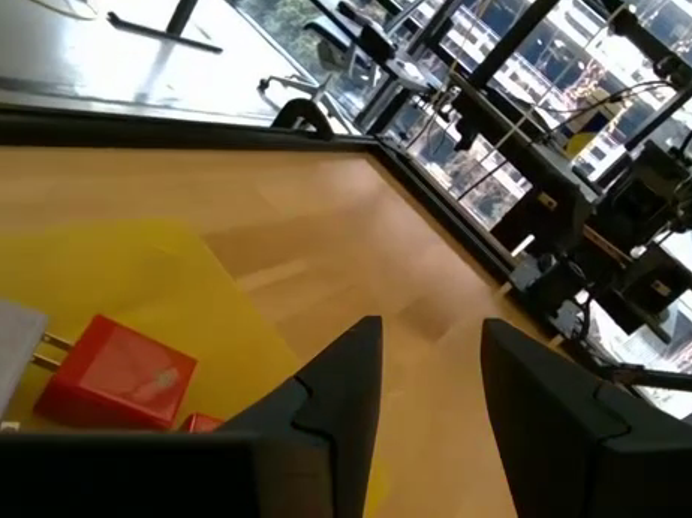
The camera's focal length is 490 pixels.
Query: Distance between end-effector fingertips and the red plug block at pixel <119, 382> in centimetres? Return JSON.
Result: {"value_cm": 18.1}
